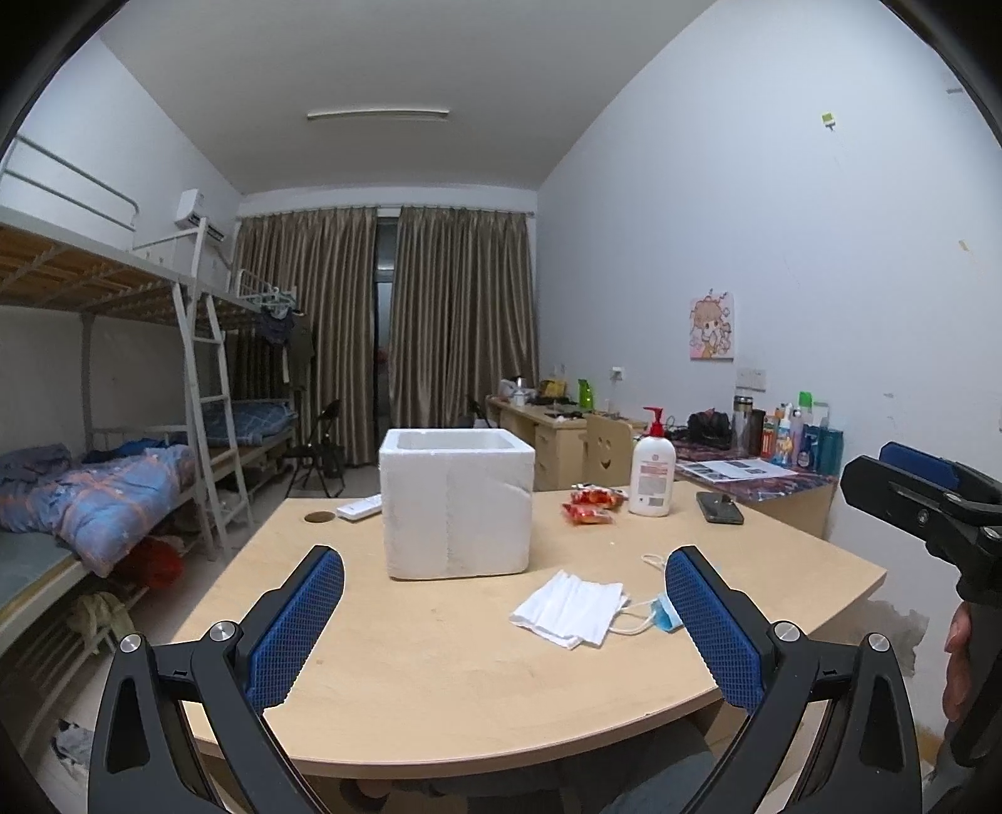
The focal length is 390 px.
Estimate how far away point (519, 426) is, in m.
2.779
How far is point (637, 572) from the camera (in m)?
0.464
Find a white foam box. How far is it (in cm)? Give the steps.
Pixel: (458, 501)
Edges: (382, 505), (532, 503)
Apparent span = √((532 − 382)² + (505 − 503)²) = 150 px
Real span ≈ 17.5 cm
Depth = focal length × real span ÷ apparent span = 390 × 17.5 ÷ 150 = 45.5 cm
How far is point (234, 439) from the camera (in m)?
1.742
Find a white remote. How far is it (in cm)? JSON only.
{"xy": [359, 506], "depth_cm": 63.5}
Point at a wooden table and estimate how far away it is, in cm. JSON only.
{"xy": [439, 677], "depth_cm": 27.8}
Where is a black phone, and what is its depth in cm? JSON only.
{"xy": [721, 508], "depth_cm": 65.7}
